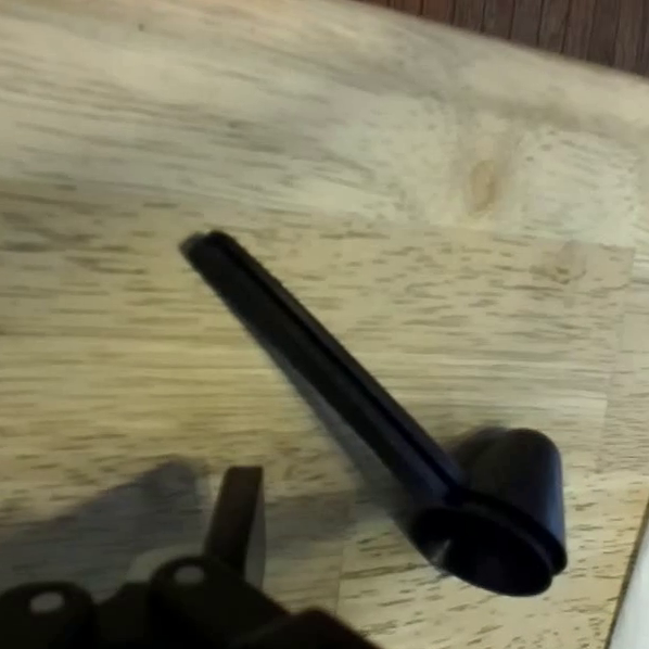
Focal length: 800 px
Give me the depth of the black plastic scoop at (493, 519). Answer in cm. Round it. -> 17 cm
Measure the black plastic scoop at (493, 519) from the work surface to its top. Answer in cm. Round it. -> 3 cm
